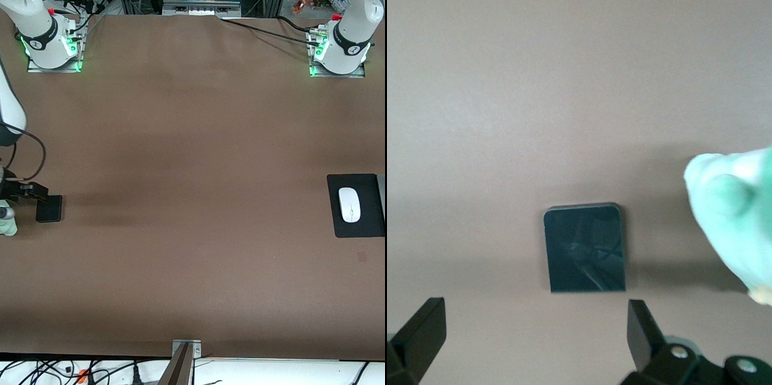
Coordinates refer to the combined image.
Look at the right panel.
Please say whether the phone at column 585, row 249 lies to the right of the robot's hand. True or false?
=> true
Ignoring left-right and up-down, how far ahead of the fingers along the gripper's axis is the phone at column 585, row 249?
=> Close to 12.7 centimeters.
